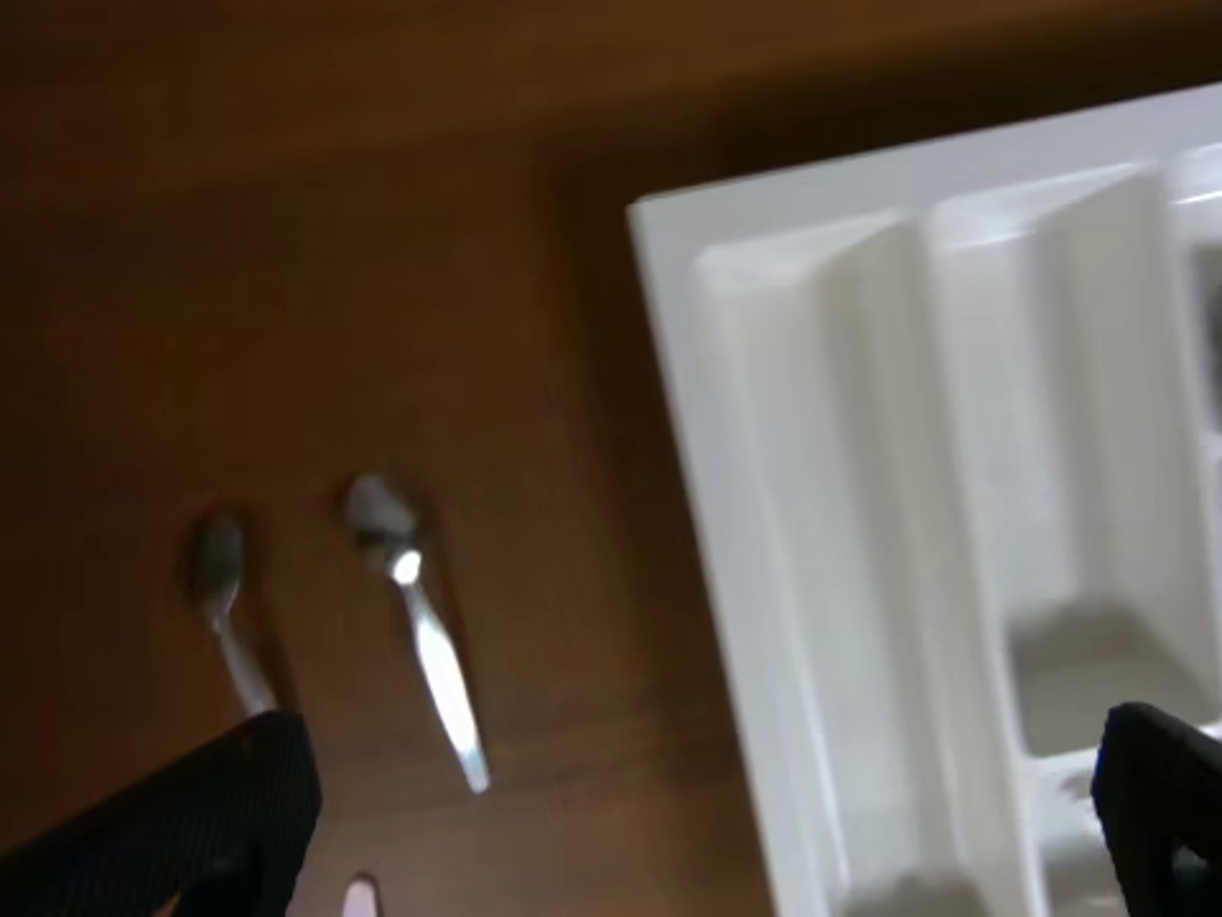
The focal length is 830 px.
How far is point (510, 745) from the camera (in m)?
0.341
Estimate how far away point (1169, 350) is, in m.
0.280
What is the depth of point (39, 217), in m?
0.318
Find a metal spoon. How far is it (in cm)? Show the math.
Pixel: (385, 526)
Edges: (361, 475), (475, 723)
Size in pixels = sqrt((475 - 361)^2 + (723 - 475)^2) = 273 px
Real size ≈ 11.1 cm
Depth = focal length * real size / size in pixels = 830 * 11.1 / 273 = 33.7 cm
